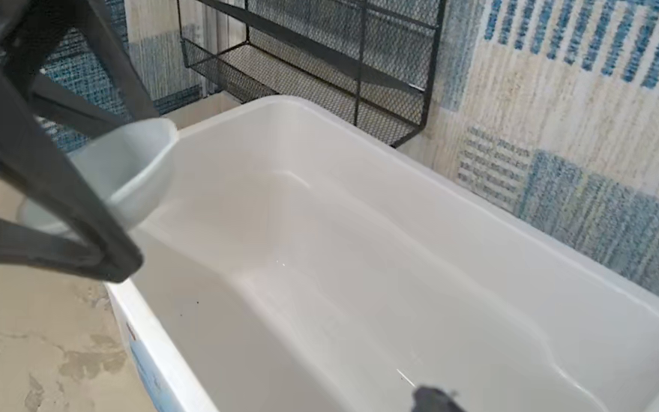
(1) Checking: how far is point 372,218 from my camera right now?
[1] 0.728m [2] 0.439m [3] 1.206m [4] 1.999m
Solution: 2
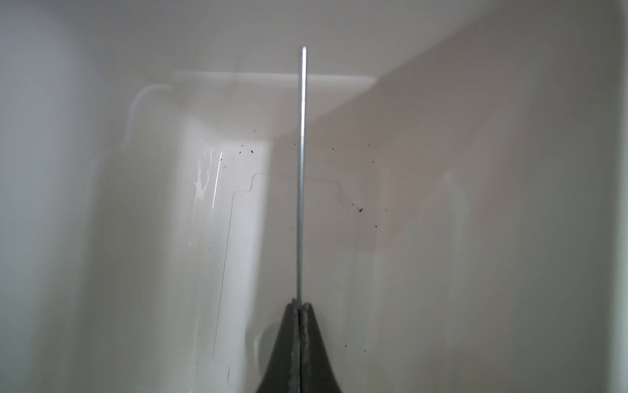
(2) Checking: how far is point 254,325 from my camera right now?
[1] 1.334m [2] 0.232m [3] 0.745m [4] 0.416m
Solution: 2
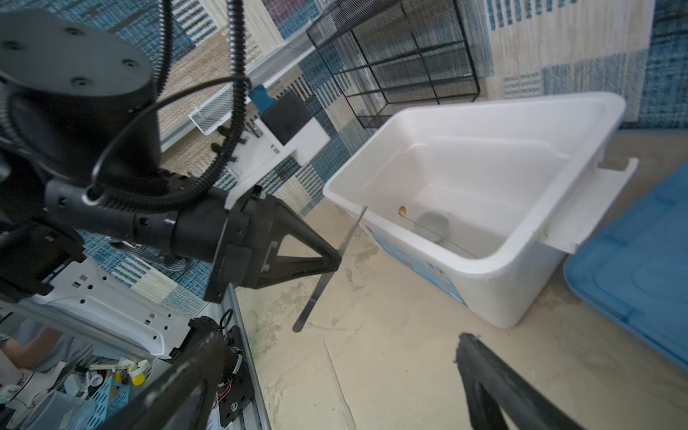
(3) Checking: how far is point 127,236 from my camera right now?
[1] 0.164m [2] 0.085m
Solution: 1
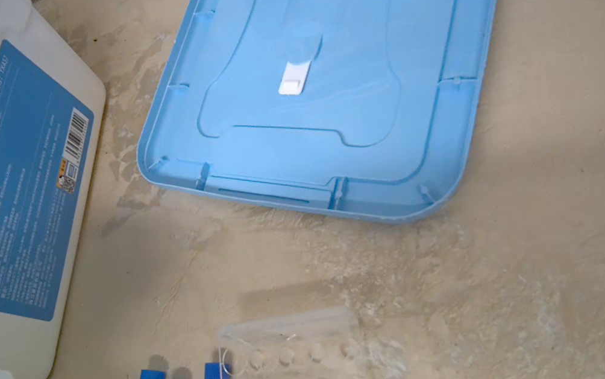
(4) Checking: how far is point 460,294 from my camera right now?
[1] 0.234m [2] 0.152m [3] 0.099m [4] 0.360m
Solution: 1
